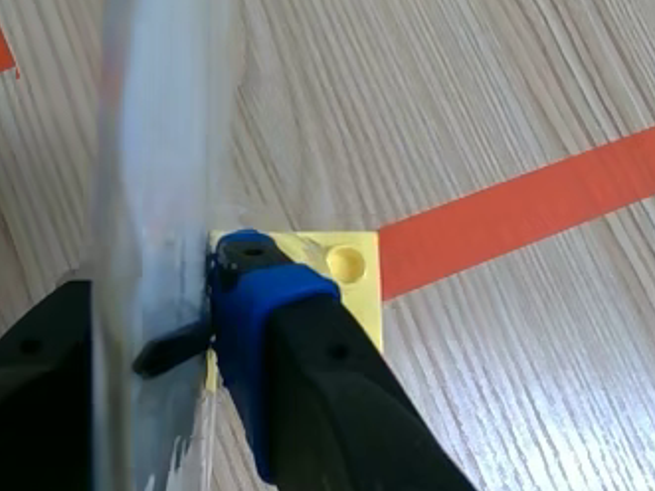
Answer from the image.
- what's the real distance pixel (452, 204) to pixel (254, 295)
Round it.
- 14 cm
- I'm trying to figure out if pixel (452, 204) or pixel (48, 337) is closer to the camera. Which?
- Pixel (48, 337)
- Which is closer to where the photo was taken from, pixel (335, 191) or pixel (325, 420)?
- Pixel (325, 420)
